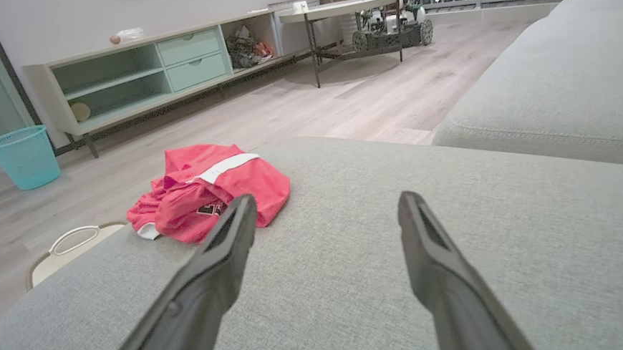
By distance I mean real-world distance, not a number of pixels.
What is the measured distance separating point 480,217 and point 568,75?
512mm

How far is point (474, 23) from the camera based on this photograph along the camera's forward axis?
3486 mm

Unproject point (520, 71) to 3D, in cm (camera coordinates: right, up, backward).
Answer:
(43.1, 21.3, -71.2)

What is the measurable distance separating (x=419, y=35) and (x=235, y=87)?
1.593 meters

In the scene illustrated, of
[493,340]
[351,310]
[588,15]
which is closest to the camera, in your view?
[493,340]

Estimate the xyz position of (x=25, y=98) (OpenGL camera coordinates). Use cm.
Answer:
(-150.3, 40.3, -185.7)

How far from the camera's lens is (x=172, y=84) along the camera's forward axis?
2.161 meters

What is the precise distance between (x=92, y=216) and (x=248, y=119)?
0.943 m

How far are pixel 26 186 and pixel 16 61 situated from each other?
670mm

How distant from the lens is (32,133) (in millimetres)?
1680

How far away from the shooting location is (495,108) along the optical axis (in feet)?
1.975

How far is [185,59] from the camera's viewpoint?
7.193 feet

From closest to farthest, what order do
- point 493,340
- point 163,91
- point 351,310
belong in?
point 493,340 → point 351,310 → point 163,91

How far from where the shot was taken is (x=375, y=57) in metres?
2.898

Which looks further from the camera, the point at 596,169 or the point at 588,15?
the point at 588,15

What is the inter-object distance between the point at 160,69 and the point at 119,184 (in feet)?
2.879

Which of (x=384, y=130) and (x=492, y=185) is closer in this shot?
(x=492, y=185)

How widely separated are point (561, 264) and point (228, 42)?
108.96 inches

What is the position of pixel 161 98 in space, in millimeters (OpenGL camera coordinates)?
(-897, 459, -2135)

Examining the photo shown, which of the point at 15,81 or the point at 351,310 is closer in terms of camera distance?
the point at 351,310

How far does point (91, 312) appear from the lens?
324 mm

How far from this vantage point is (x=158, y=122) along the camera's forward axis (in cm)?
230.2

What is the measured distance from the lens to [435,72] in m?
2.185
